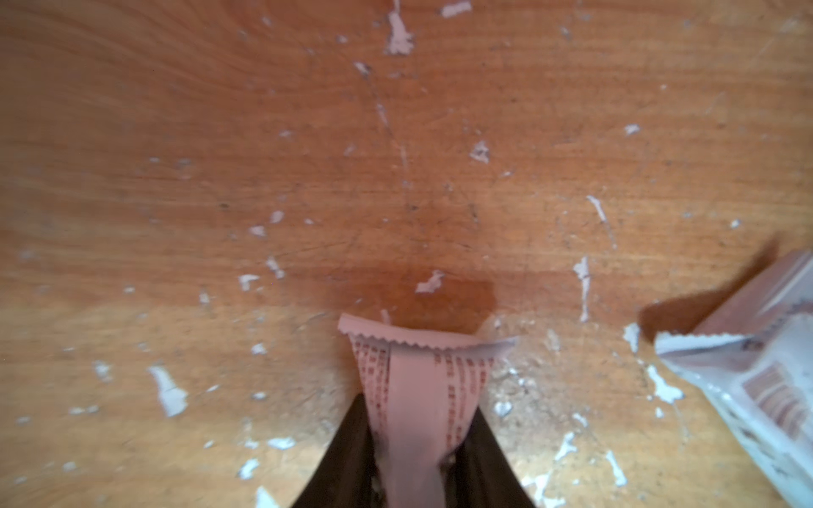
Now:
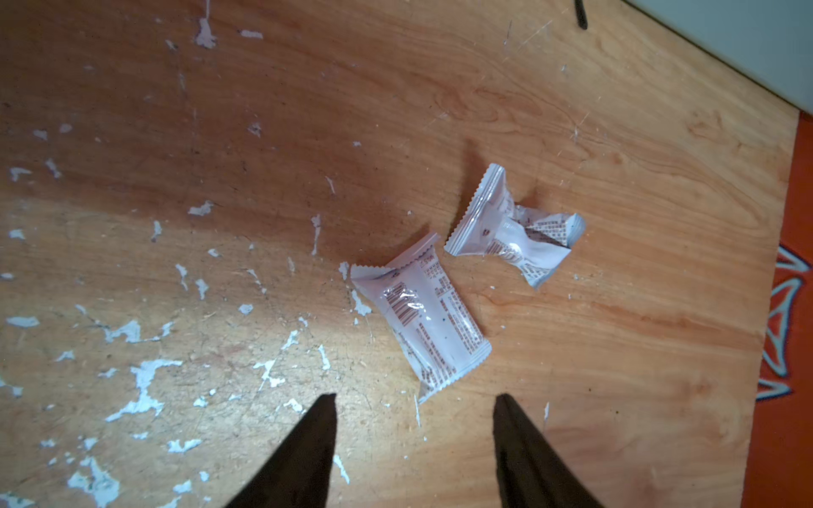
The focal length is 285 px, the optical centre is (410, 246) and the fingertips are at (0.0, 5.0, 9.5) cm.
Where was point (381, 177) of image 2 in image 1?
[678, 175]
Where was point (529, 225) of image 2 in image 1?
out of view
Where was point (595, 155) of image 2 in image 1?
out of view
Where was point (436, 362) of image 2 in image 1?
out of view
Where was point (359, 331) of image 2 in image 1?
[666, 427]
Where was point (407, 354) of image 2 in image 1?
[770, 469]
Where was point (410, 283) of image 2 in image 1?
[793, 361]
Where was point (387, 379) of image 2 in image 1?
[719, 498]
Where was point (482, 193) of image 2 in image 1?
out of view
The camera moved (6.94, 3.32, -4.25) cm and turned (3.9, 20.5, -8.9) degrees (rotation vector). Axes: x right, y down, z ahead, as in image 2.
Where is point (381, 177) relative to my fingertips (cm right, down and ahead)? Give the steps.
Same point in image 1: (678, 175)
Lens distortion: small
Corrected for the turn = (678, 175) rotated by (-3.9, -20.5, 8.9) degrees = (533, 234)
Parallax in x = 533 - 381 = 152 px
Pixels from centre = 533 - 410 = 123 px
Depth = (focal length * move right - pixels from centre * move ahead) / parallax = (285 * 6.94 - 123 * (-4.25)) / 152 = (1977.9 - (-522.75)) / 152 = 2500.65 / 152 = 16.5 cm
Right of the camera ~ -1.7 cm
Down from the camera ~ -3.7 cm
Offset = (right, down, depth) - fingertips = (-1.7, -3.7, 16.5) - (0.0, 5.0, 9.5) = (-1.7, -8.7, 7.0) cm
Between the fingers? no
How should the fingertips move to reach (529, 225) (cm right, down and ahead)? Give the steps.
Same point in image 1: out of view, so can't triangulate
Depth ~ 18.2 cm
Right of the camera = (x - centre x) * depth / focal length = (529 - 410) * 18.2 / 285 = 7.6 cm
Down from the camera = (y - centre y) * depth / focal length = (225 - 246) * 18.2 / 285 = -1.3 cm
Offset = (right, down, depth) - fingertips = (7.6, -1.3, 18.2) - (0.0, 5.0, 9.5) = (7.6, -6.3, 8.7) cm
Between the fingers? no
